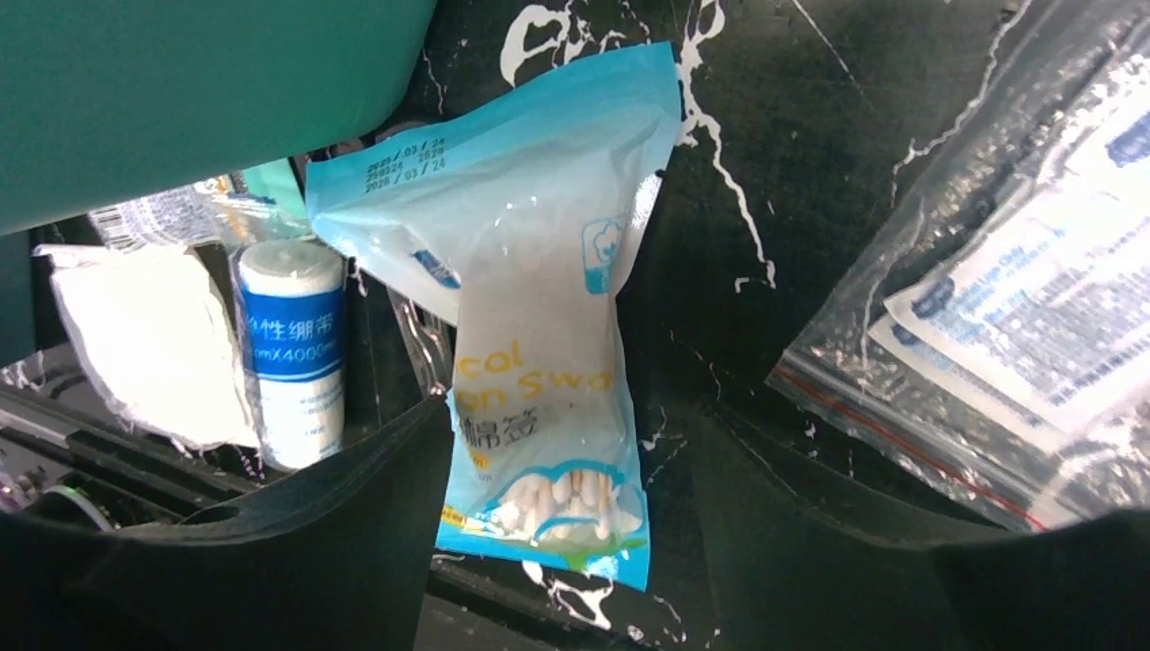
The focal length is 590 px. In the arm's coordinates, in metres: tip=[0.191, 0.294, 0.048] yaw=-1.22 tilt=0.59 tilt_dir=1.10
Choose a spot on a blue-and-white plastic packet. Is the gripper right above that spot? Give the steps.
Blue-and-white plastic packet: at (484, 210)
Where the gripper would land: (572, 402)
Gap right in the picture ≈ -0.016 m
Gap up in the picture ≈ 0.049 m
Picture right, in the arm's axes = (cos(yaw), sin(yaw)) = (cos(-1.22), sin(-1.22)) = (0.344, -0.939)
Picture up, in the arm's axes = (-sin(yaw), cos(yaw)) = (0.939, 0.344)
Move = gap right · picture right + gap up · picture up = -0.016 · (0.344, -0.939) + 0.049 · (0.939, 0.344) = (0.041, 0.032) m
Goal = tip + move = (0.191, 0.294) + (0.041, 0.032) = (0.232, 0.326) m
Distance to move = √(0.041² + 0.032²) = 0.052 m
Lined up (within 0.02 m)? 0.052 ≥ 0.02, so no
